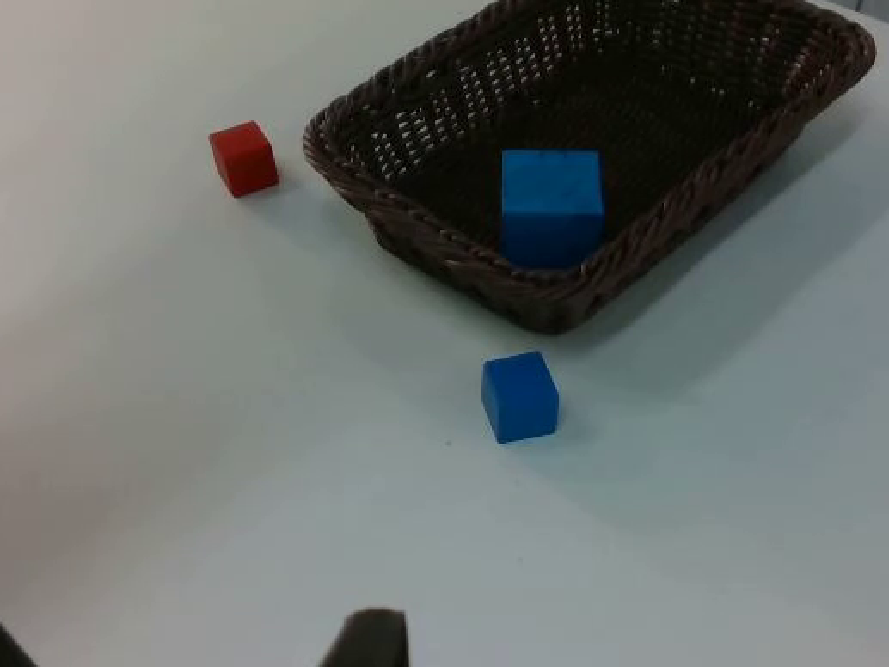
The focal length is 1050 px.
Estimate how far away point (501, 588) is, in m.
0.44
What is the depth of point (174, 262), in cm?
59.1
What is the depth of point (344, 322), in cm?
55.6
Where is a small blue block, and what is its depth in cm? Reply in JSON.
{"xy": [520, 397], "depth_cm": 48.2}
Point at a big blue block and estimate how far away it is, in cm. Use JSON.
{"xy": [551, 186], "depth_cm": 52.0}
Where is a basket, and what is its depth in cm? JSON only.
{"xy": [673, 66], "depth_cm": 67.9}
